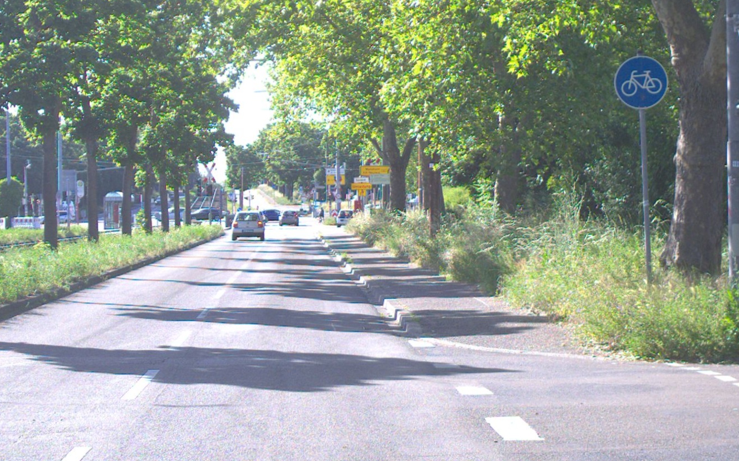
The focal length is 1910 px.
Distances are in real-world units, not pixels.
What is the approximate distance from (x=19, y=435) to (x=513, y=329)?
11.5 m

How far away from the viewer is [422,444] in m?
11.8

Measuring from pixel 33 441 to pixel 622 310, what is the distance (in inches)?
363

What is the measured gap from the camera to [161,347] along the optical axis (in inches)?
804

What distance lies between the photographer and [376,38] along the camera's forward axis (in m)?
40.8

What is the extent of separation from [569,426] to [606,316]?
7877 millimetres

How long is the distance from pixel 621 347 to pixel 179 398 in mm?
6610

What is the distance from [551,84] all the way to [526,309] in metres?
10.5

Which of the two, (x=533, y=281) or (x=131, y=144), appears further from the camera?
(x=131, y=144)

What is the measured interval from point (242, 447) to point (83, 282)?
22.8 meters

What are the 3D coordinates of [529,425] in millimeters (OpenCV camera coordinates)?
(1070, 1297, 12828)

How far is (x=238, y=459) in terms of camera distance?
11.0m

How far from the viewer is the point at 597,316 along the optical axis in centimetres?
2012

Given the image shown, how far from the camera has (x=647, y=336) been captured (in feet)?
62.2

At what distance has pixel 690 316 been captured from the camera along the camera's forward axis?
18262 mm

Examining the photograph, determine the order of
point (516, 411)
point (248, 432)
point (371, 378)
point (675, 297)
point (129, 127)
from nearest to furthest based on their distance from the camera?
point (248, 432), point (516, 411), point (371, 378), point (675, 297), point (129, 127)

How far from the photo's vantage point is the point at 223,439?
12.1 meters

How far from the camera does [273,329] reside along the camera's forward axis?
23753 millimetres

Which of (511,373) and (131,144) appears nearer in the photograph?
(511,373)

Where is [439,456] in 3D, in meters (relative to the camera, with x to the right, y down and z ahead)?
(0.41, 1.34, 11.36)

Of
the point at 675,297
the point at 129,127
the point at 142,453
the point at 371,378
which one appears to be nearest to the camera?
the point at 142,453

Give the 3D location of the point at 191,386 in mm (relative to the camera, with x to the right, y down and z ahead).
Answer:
(-1488, 1292, 15892)

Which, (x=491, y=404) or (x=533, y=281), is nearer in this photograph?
(x=491, y=404)
